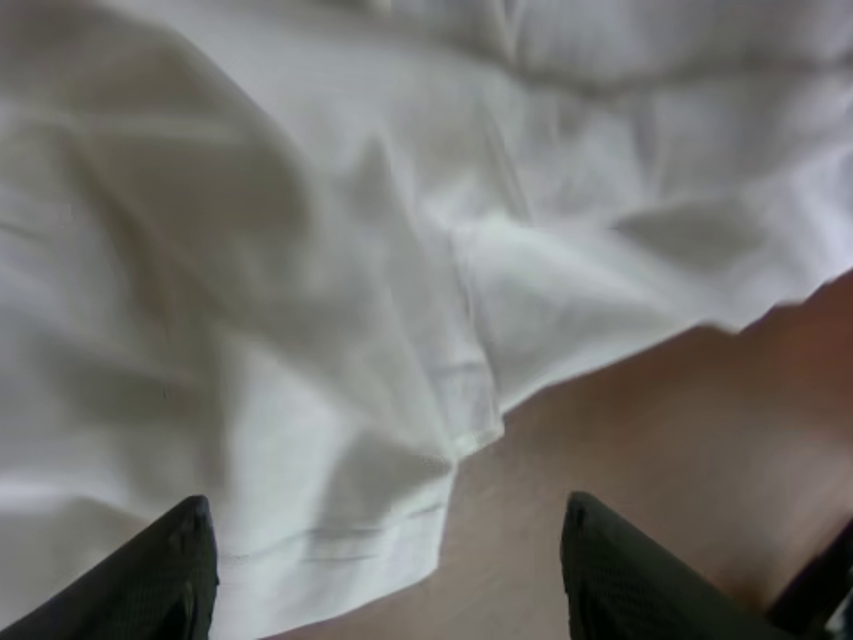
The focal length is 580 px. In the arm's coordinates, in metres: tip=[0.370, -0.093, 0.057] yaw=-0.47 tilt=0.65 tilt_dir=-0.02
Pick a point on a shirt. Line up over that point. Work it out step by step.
Shirt: at (354, 464)
Going straight down, the gripper lands at: (237, 403)
Gap right in the image ≈ 0.036 m
Gap up in the image ≈ -0.027 m
Image right, in the arm's axes = (cos(yaw), sin(yaw)) = (cos(-0.47), sin(-0.47)) = (0.892, -0.453)
Image up, in the arm's axes = (-sin(yaw), cos(yaw)) = (0.453, 0.892)
Move = gap right * image right + gap up * image up = 0.036 * (0.892, -0.453) + (-0.027) * (0.453, 0.892) = (0.020, -0.040) m
Target = tip + move = (0.370, -0.093) + (0.020, -0.040) = (0.390, -0.133) m
Length of the move = sqrt(0.020^2 + (-0.040)^2) = 0.045 m
Lined up already (within 0.02 m)? 0.045 >= 0.02, so no
